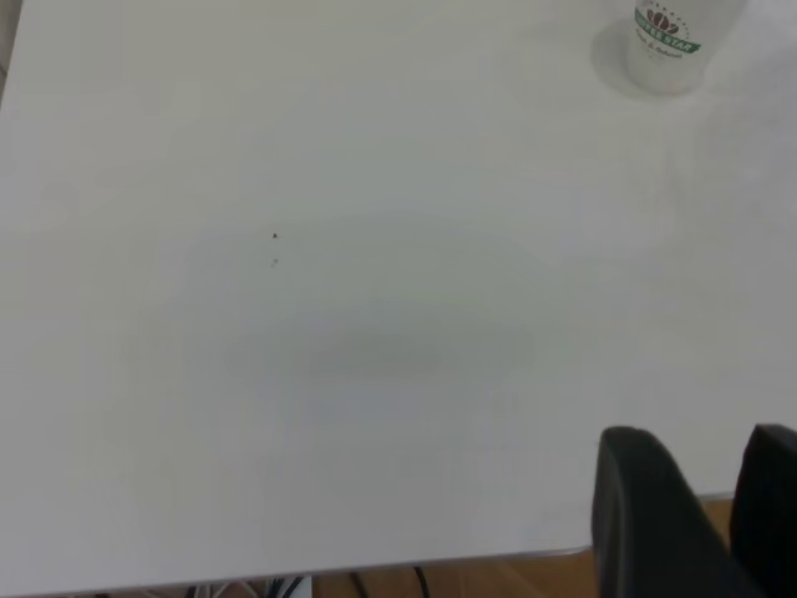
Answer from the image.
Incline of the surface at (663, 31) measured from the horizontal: 84°
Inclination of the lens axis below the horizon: 63°
